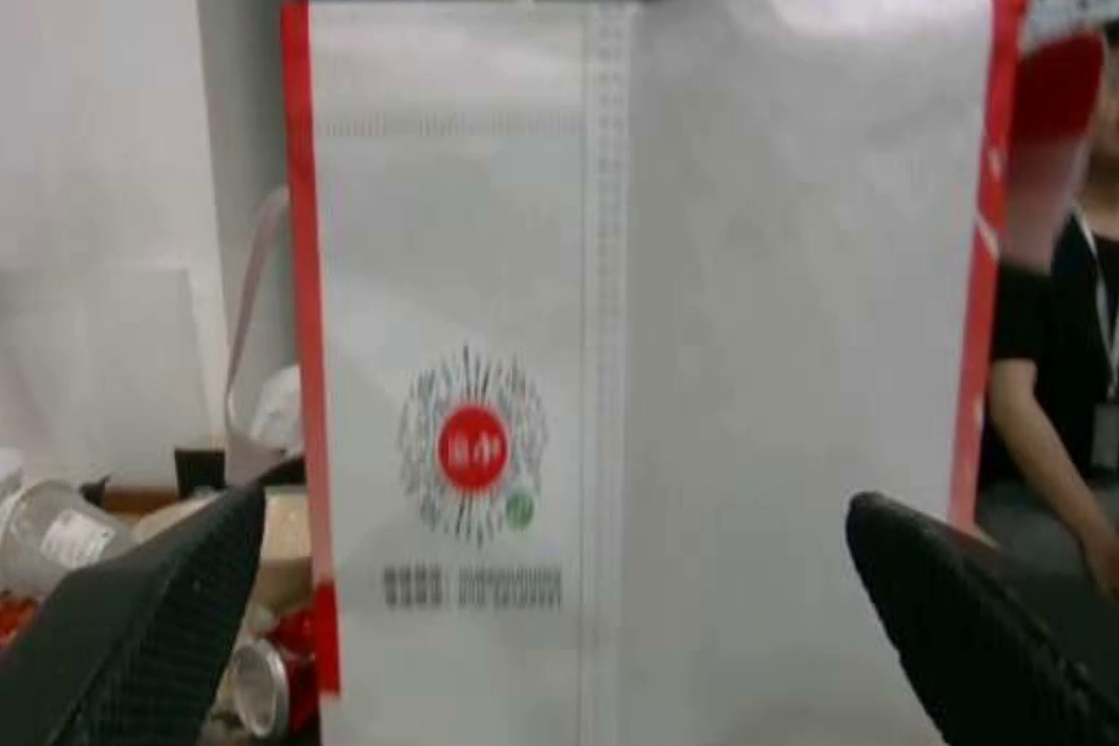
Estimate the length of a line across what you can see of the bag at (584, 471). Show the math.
Physical span ≈ 18.1 cm
Endpoints: (310, 474), (975, 467)
Span in pixels = √((975 - 310)² + (474 - 467)²) = 665 px
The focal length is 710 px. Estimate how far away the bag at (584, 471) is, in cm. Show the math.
Depth = focal length · physical span / span in pixels = 710 · 18.1 / 665 = 19.3 cm
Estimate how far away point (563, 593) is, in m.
0.216
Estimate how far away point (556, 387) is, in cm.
20.6
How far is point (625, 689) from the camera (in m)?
0.218
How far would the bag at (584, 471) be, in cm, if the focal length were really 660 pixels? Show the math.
Depth = focal length · physical span / span in pixels = 660 · 18.1 / 665 = 18.0 cm
